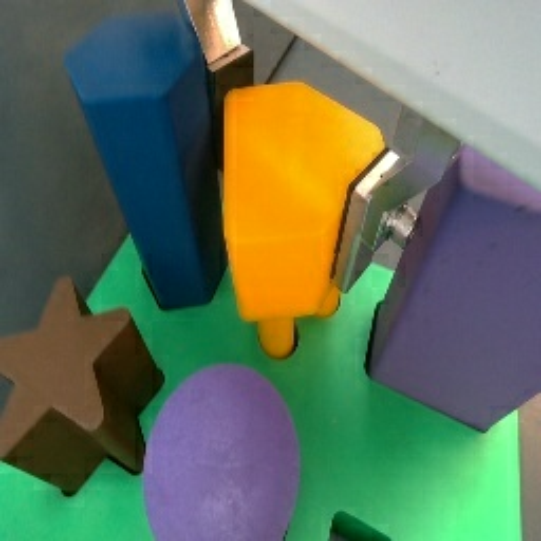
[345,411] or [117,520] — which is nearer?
[117,520]

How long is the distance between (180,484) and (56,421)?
52 mm

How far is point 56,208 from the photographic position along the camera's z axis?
211 mm

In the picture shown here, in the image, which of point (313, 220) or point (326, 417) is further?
point (326, 417)

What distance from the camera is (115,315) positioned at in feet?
0.42

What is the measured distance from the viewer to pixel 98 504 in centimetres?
14.2

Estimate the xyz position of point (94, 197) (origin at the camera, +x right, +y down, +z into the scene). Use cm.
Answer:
(-11.8, -3.9, 22.8)

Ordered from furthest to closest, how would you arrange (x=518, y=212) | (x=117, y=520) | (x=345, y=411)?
1. (x=345, y=411)
2. (x=117, y=520)
3. (x=518, y=212)

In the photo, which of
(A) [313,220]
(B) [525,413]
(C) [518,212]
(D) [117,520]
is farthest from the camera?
(B) [525,413]

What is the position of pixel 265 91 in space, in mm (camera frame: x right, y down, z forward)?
(0, -59, 144)

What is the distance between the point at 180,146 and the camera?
12.5 cm

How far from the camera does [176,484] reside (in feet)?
0.33

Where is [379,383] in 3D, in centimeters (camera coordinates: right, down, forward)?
(5.9, 4.2, 16.8)

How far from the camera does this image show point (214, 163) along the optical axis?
0.16m

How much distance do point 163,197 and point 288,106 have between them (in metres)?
0.06

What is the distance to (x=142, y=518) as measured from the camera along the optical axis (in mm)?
140

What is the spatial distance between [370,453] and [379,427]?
1.0 centimetres

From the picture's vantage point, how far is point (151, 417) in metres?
0.16

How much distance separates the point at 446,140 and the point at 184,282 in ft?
0.42

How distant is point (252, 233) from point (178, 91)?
0.05 metres

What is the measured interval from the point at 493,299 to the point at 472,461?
0.251 feet

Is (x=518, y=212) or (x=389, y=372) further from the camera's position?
(x=389, y=372)

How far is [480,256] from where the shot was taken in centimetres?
9.9
